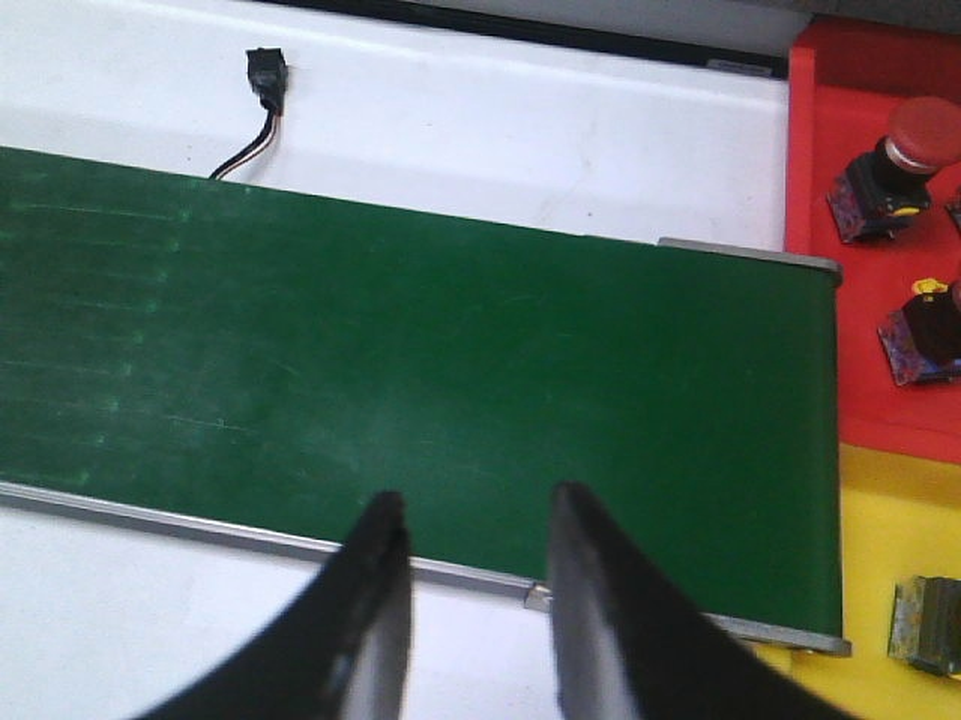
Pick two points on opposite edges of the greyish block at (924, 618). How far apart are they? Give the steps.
Physical span ≈ 3.6 cm
Edge pixels: (924, 576), (924, 671)
Span in pixels = 671 - 576 = 95 px
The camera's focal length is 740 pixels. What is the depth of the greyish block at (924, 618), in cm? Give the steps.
Depth = focal length · physical span / span in pixels = 740 · 3.6 / 95 = 28.0 cm
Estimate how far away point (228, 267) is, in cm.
31.5
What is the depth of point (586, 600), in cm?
8.7
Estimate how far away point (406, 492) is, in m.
0.278
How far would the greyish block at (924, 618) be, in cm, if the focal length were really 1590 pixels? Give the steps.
Depth = focal length · physical span / span in pixels = 1590 · 3.6 / 95 = 60.3 cm
